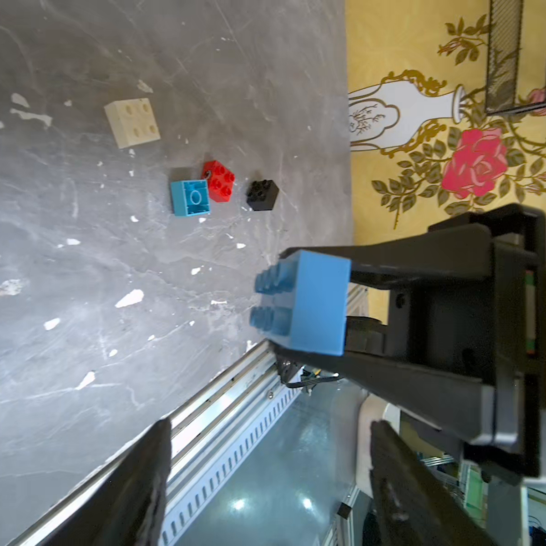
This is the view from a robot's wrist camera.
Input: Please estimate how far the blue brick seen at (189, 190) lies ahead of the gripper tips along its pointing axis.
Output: Roughly 24.2 cm
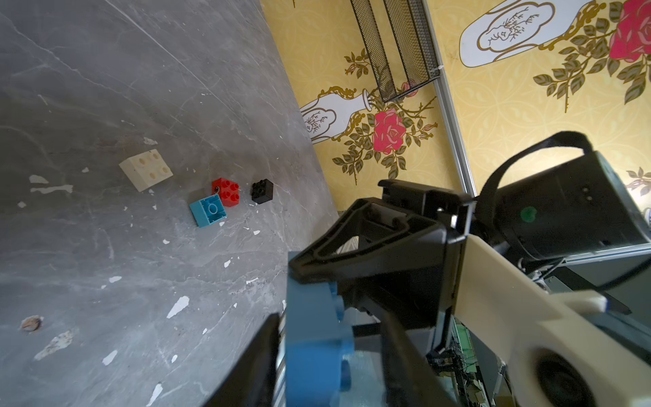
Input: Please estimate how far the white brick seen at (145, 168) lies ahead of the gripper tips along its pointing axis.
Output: Roughly 16.4 cm
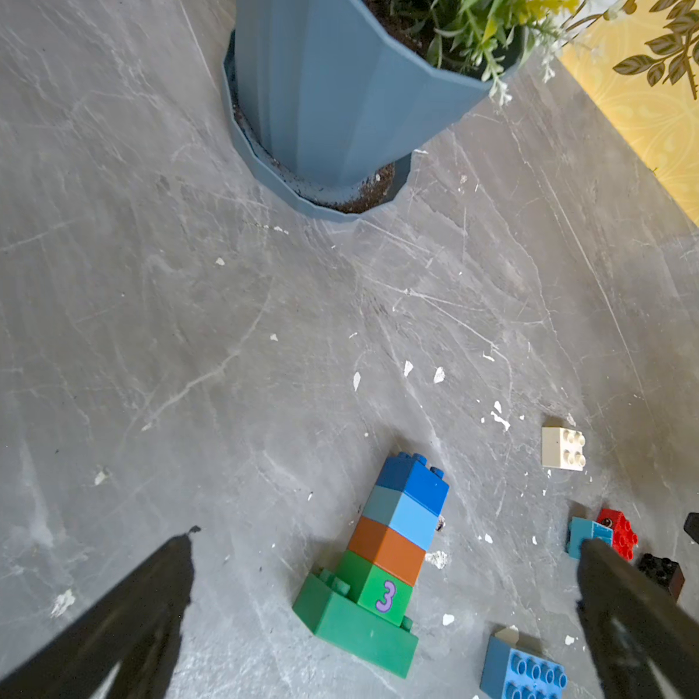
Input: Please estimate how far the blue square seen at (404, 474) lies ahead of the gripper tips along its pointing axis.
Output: Roughly 11.4 cm
